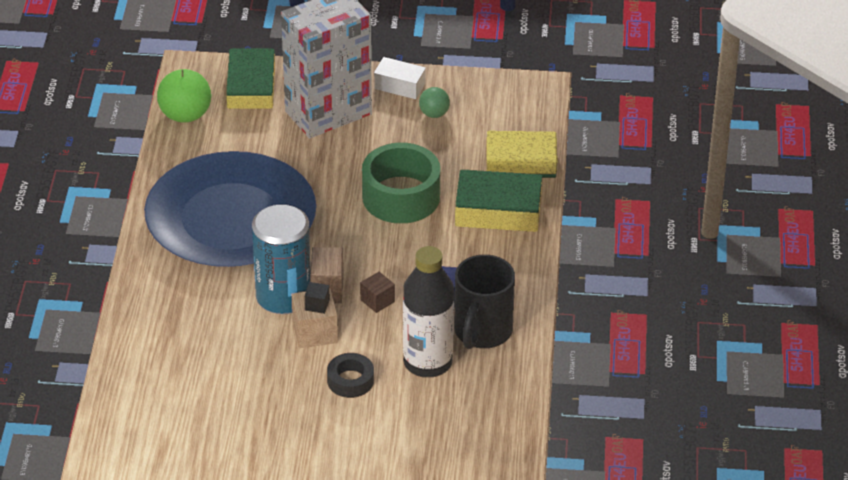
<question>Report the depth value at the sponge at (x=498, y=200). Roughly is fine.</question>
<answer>3.2 m from the camera.</answer>
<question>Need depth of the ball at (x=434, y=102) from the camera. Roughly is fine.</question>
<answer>It's about 3.4 m away.</answer>
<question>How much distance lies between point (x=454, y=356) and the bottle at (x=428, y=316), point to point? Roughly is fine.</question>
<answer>Close to 0.1 m.</answer>
